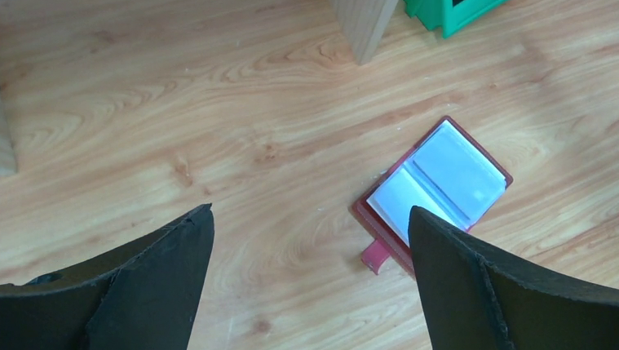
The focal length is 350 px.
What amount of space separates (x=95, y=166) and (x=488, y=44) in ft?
1.540

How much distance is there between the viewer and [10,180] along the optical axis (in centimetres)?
34.5

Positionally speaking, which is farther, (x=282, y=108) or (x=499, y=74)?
(x=499, y=74)

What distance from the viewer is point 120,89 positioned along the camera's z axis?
37.6 centimetres

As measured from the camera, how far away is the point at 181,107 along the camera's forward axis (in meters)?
0.377

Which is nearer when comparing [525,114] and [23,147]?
[23,147]

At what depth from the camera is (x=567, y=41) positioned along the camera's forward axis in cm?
43.9

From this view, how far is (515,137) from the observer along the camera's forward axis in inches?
15.80

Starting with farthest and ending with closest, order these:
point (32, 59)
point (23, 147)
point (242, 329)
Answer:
point (32, 59) > point (23, 147) > point (242, 329)

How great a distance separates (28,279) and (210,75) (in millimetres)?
263

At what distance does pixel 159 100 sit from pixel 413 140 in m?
0.280

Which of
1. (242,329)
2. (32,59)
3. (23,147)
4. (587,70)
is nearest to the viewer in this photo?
(242,329)

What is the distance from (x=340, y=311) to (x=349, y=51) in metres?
0.284

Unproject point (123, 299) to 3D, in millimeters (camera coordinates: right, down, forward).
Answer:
(-41, 27, 78)

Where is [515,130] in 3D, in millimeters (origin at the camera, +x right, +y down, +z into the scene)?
(239, -51, 403)

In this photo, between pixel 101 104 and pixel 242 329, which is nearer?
pixel 242 329

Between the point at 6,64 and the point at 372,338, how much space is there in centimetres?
47.2

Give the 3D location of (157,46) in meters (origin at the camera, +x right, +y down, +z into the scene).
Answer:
(-0.169, -0.144, 0.391)

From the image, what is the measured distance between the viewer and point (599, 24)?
44.9 centimetres

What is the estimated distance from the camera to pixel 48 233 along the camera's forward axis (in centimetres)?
33.6

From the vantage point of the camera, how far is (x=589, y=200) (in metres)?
0.391

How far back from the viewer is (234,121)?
37.8 centimetres
